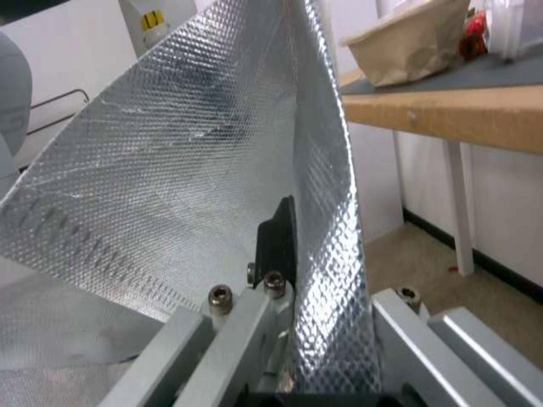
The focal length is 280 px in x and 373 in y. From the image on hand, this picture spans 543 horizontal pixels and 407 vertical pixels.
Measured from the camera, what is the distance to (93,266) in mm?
169

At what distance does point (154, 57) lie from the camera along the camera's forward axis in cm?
15.0

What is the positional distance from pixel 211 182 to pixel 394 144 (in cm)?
142.5

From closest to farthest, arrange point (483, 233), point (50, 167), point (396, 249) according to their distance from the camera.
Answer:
point (50, 167)
point (483, 233)
point (396, 249)

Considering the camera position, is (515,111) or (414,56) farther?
(414,56)

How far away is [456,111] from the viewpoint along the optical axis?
0.209 m

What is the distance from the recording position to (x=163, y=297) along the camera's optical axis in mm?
182

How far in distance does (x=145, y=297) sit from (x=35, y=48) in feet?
8.077

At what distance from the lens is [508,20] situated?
0.735ft

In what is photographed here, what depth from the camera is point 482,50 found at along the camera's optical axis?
31.5 centimetres

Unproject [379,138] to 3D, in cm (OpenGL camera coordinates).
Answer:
(52.9, 24.6, -136.2)

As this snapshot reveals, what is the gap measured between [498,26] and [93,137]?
1.068 ft

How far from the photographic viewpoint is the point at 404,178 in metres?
1.439

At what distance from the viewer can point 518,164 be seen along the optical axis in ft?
2.781

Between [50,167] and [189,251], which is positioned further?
[189,251]

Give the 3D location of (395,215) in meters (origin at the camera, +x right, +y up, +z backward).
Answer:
(0.659, -0.042, -1.471)

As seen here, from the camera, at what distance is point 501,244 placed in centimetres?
98.2

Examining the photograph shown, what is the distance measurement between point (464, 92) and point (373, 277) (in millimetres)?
1135

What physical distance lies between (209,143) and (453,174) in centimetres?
105.7

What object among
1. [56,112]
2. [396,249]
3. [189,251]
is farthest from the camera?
[56,112]

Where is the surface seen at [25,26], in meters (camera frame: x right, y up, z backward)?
(-1.681, 0.909, -1.848)

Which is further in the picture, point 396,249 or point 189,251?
point 396,249

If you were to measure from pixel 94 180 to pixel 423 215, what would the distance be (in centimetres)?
148.6
